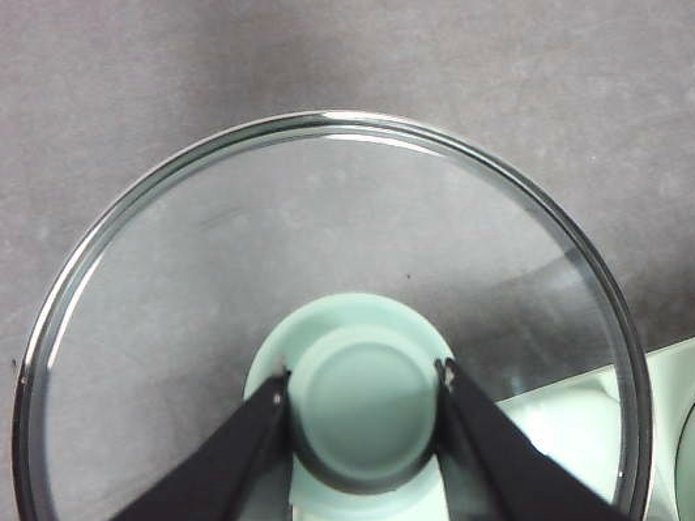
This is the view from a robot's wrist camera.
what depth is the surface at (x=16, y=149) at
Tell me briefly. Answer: It's roughly 37.5 centimeters from the lens.
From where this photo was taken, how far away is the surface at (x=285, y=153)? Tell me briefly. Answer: 36.9 centimeters from the camera.
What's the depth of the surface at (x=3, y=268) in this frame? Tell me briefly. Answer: That's 35.8 centimeters.
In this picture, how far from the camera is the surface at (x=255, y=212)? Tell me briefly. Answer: Depth: 36.4 centimeters.
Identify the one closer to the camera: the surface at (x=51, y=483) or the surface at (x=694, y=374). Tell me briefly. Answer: The surface at (x=51, y=483) is closest.
